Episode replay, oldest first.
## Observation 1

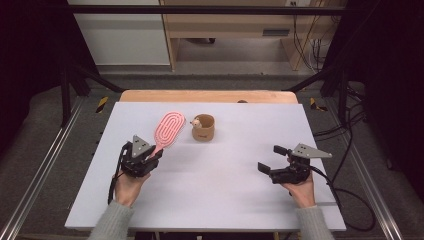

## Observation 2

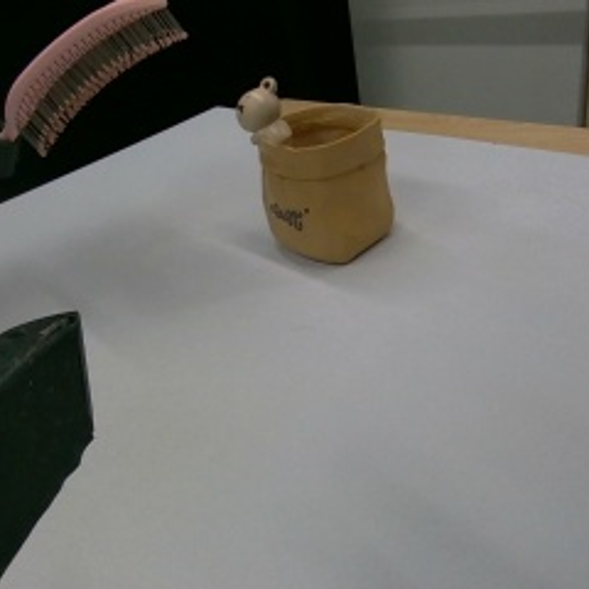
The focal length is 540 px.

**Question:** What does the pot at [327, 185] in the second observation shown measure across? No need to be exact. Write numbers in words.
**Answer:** seven centimetres

